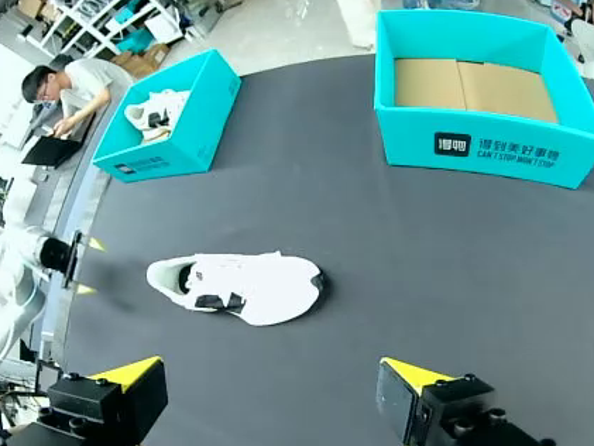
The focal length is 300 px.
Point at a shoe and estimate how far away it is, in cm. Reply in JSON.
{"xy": [240, 287], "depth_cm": 48.2}
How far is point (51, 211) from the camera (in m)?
1.16
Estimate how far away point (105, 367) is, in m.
0.65
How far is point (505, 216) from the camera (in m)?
0.35
